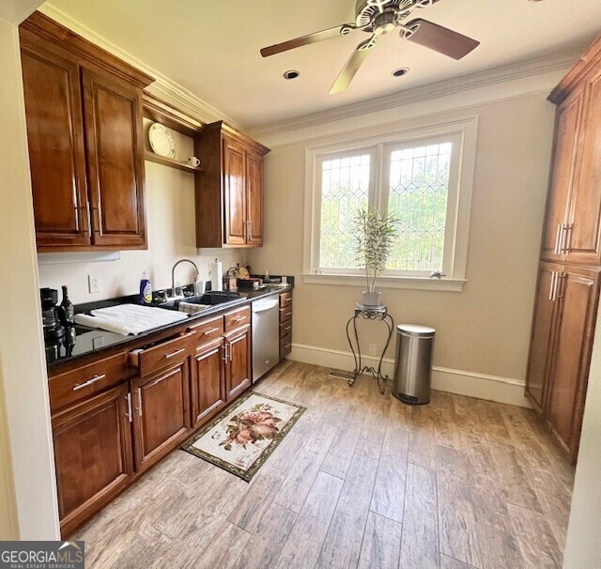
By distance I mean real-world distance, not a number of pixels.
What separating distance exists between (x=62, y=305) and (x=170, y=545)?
4.52 feet

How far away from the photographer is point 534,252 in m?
2.31

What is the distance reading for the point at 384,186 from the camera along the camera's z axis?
2.78m

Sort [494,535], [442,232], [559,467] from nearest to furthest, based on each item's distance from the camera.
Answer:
[494,535]
[559,467]
[442,232]

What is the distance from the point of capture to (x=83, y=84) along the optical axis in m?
1.50

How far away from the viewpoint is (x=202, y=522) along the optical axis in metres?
1.38

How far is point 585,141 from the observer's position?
1.75m

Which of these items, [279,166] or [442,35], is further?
[279,166]

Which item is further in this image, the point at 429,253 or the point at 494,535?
the point at 429,253

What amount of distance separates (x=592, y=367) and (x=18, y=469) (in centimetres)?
170

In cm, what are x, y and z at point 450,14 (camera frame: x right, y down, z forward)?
(92, -165, 168)

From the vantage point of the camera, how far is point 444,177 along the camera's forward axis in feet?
8.43

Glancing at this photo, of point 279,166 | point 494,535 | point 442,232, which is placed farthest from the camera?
point 279,166

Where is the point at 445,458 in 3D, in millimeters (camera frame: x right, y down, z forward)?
(967, 1161, 1828)

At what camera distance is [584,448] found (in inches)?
30.3

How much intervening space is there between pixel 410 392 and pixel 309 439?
1071 millimetres

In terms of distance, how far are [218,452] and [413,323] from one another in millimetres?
2070

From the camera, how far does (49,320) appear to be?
57.9 inches

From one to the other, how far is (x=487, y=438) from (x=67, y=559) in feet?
8.16

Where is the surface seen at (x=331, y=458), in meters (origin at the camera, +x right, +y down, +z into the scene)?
(0.20, 1.16, 1.83)

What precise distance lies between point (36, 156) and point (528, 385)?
12.2 ft

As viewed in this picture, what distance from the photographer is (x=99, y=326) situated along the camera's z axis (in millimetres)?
1593

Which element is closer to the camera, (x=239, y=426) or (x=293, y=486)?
(x=293, y=486)
